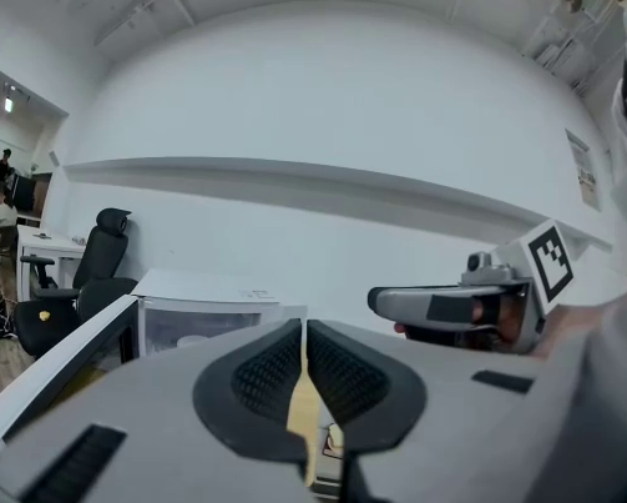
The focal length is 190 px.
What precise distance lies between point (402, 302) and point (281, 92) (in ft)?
3.246

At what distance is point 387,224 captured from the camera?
2.716 ft

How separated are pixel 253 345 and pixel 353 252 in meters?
0.794

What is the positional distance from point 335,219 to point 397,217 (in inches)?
11.24

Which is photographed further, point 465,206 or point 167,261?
point 167,261

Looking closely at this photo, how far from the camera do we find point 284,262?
0.870 metres

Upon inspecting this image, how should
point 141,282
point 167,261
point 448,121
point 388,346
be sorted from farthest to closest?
point 167,261 > point 448,121 > point 141,282 > point 388,346

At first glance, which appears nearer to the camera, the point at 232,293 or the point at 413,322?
the point at 413,322

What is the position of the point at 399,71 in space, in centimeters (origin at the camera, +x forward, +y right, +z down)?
(62.3, 43.3, -84.8)

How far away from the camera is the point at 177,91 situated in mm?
778

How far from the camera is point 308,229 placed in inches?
33.80

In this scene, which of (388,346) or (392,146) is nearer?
(388,346)

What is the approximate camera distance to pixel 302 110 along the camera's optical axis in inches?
27.02

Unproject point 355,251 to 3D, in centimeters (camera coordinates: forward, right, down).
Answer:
(84.2, 19.1, 0.2)

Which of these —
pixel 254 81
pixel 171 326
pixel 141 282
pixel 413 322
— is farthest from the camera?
pixel 254 81

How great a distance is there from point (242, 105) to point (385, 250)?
3.230 ft

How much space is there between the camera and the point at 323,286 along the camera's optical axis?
2.808 ft

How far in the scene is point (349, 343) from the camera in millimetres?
83

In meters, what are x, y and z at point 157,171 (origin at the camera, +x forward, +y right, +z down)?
(0.942, -1.032, -0.502)

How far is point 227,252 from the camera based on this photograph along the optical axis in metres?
0.895

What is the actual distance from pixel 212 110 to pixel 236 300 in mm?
960

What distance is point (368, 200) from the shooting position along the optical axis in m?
0.832

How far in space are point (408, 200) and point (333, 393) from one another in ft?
2.972
